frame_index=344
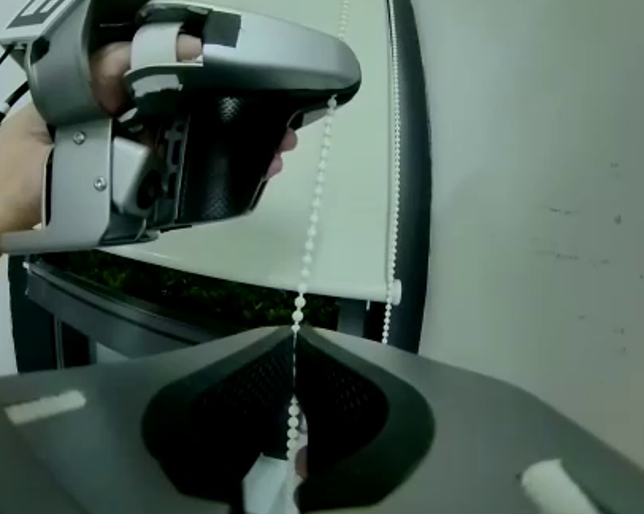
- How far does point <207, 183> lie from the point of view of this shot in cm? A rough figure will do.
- ~12 cm.
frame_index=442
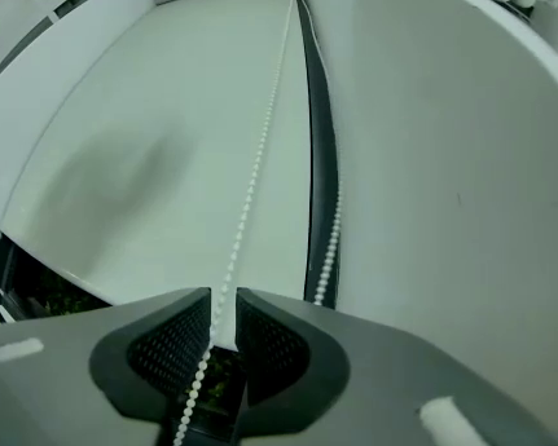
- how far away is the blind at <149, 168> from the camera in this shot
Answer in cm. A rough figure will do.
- ~23 cm.
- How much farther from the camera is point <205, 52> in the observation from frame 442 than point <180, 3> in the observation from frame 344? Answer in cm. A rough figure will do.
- 25 cm.
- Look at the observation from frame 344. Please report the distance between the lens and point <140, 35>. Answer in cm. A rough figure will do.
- ~7 cm.
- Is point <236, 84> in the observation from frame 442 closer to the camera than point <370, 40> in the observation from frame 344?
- Nope.
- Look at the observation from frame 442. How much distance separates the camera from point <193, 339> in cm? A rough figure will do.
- ~9 cm.
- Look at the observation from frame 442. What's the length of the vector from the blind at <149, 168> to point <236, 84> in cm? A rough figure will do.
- ~21 cm.
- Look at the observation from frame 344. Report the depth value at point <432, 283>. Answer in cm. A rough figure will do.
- ~23 cm.
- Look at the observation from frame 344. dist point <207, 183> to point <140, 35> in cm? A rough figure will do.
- ~9 cm.
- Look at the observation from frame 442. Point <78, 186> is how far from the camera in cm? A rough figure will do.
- ~21 cm.
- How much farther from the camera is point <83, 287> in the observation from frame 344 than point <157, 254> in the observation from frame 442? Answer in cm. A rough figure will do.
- 9 cm.
